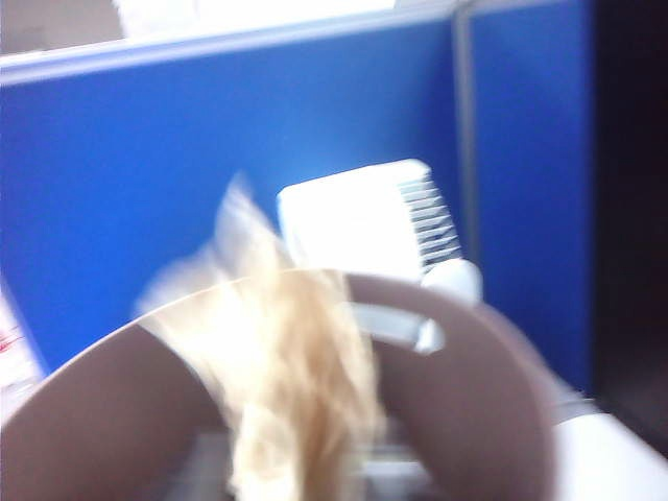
Is the spot at (328, 245) farther from the camera than the spot at (261, 123), or is it the other way around?
Answer: the spot at (261, 123)
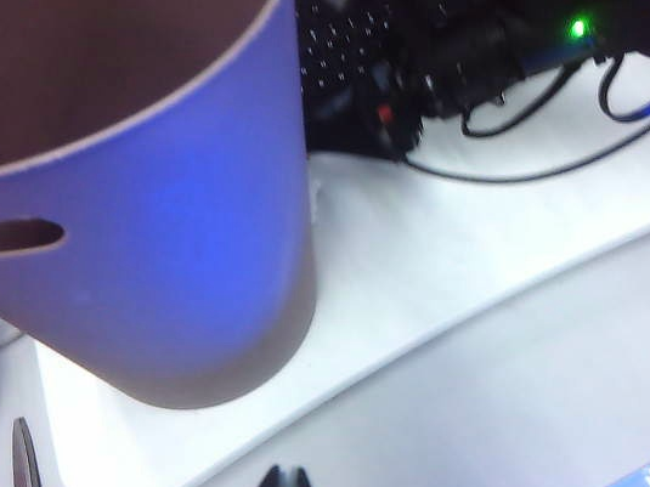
Is the spot at (135, 449) farther from the camera than the bin @ (162, 203), or is it the other way around?
Answer: the spot at (135, 449)
